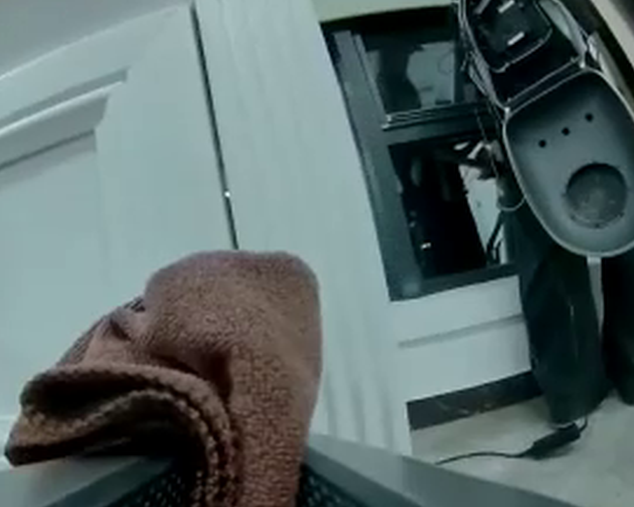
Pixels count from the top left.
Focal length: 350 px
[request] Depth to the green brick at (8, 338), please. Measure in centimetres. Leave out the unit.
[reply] No green brick visible.
[request] Between the spot at (494, 295) and the spot at (92, 139), what's the distance in centimetres? Leave out the unit.
[reply] 124.5
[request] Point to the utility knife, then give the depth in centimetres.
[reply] Not found.
[request] I'd like the distance from the camera to the spot at (76, 223). Measure in centimetres. Leave out the unit.
[reply] 12.8
[request] Any cloth in view?
[reply] Yes.
